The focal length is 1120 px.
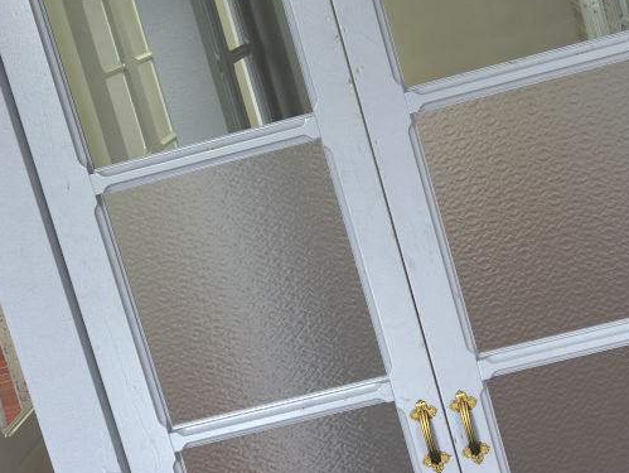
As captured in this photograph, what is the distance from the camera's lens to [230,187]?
174 cm

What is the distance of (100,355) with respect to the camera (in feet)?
5.98

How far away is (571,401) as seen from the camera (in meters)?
1.77

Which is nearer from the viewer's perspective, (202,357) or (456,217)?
(456,217)

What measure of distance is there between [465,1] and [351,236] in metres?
0.40

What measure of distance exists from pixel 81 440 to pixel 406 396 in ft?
1.71

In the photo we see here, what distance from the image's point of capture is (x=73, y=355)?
1.82 m

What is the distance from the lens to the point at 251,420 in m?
1.82

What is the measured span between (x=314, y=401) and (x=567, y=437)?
400 mm

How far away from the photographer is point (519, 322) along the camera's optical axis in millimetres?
1742

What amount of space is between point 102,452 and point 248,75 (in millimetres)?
646

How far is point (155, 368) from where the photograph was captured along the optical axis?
183 centimetres

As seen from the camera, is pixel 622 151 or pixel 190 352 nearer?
pixel 622 151

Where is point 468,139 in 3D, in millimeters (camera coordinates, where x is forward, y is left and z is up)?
(1676, -232, 146)

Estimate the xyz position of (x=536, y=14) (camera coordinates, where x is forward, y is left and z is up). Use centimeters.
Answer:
(161, -33, 33)

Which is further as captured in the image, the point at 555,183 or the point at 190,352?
the point at 190,352

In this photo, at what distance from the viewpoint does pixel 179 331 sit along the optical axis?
181 centimetres

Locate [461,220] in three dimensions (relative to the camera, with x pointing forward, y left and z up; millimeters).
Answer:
(1711, -226, 25)

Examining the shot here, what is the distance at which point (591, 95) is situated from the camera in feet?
5.36

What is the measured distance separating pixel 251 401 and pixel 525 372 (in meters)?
0.43

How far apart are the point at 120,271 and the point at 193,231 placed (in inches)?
5.3
